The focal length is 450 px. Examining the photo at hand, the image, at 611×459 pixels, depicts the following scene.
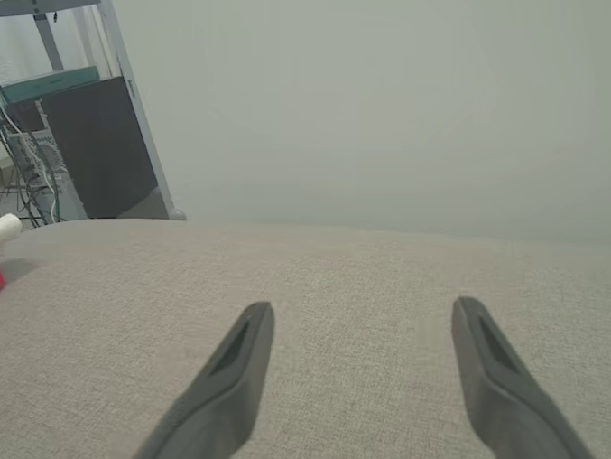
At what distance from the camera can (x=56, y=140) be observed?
1.539 m

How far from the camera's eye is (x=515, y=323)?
282 mm

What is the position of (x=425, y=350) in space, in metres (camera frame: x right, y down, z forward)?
(0.076, 0.077, 0.271)

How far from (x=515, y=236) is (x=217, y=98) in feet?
1.884

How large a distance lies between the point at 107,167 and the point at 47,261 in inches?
54.03

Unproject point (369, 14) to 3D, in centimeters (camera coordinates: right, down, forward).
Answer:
(9.5, -31.2, 67.2)

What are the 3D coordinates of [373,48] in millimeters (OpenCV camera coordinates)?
(103, -270, 688)

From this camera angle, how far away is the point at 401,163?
2.431 ft

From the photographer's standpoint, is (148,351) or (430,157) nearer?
(148,351)

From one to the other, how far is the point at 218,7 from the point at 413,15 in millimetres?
323

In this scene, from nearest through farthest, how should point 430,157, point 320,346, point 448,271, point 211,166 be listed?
point 320,346, point 448,271, point 430,157, point 211,166

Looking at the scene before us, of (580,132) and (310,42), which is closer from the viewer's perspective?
(580,132)

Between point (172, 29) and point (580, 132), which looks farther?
point (172, 29)

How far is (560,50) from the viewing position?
0.576m

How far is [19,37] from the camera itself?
281.4 centimetres

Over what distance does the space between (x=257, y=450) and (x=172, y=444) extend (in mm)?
176

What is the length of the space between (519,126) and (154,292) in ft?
1.777

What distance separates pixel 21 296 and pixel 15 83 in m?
1.222

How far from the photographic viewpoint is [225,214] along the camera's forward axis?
957 mm

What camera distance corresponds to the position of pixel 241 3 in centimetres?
75.3

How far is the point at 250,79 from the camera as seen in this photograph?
803 millimetres

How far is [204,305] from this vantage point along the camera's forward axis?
1.180 feet

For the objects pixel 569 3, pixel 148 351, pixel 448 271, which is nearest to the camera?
pixel 148 351
